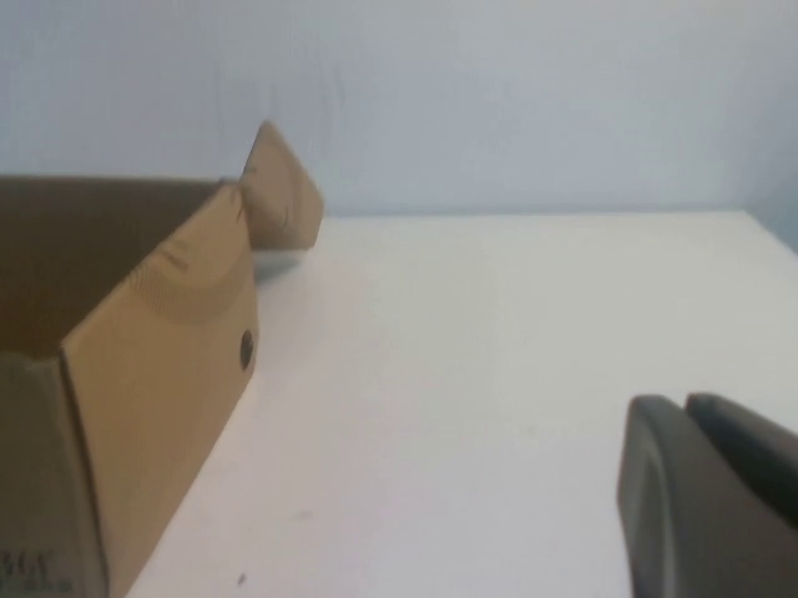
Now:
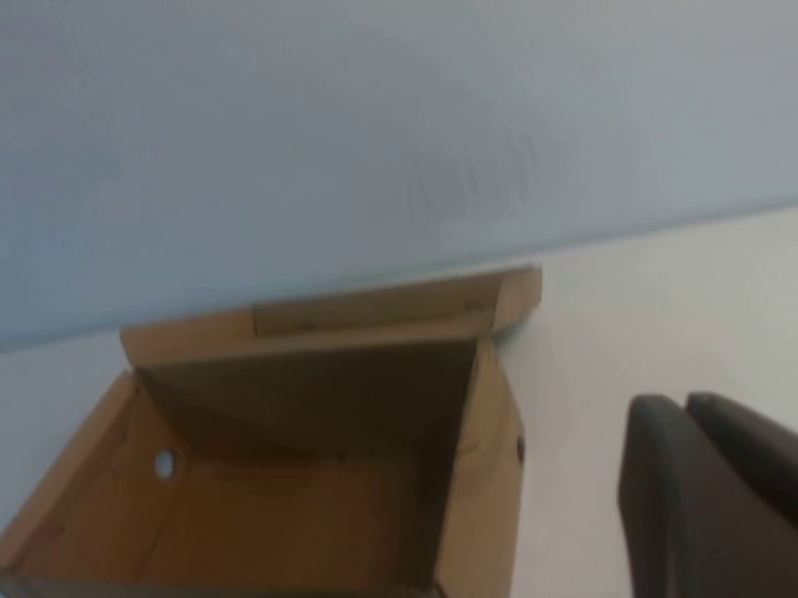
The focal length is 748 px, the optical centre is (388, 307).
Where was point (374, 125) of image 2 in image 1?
[167, 19]
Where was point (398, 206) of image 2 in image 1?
[179, 127]
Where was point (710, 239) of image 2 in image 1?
[490, 223]
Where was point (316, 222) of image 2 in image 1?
[79, 127]
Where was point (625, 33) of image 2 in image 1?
out of view
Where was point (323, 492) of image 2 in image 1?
out of view
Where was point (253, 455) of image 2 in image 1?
out of view
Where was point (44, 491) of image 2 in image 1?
out of view
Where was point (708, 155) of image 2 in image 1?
[500, 138]
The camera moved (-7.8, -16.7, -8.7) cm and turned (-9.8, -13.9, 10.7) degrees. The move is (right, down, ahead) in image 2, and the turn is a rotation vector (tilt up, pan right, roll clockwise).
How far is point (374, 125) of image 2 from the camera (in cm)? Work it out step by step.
In image 1: (167, 19)
Lens distortion: small
Without the rotation = (167, 19) rotated by (9.8, 13.9, -10.7) degrees = (282, -88)
Parallax in y = -88 - 125 = -213 px
Pixels from centre = -88 - 307 = -395 px
Depth = (focal length * move down - pixels from centre * move ahead) / parallax = (748 * (-16.7) - (-395) * (-8.7)) / (-213) = (-12491.6 - 3436.5) / (-213) = -15928.1 / (-213) = 74.8 cm
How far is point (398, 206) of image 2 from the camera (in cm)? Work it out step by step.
In image 1: (179, 127)
Lens distortion: small
Without the rotation = (179, 127) rotated by (9.8, 13.9, -10.7) degrees = (317, 22)
Parallax in y = 22 - 206 = -184 px
Pixels from centre = 22 - 307 = -285 px
Depth = (focal length * move down - pixels from centre * move ahead) / parallax = (748 * (-16.7) - (-285) * (-8.7)) / (-184) = (-12491.6 - 2479.5) / (-184) = -14971.1 / (-184) = 81.4 cm
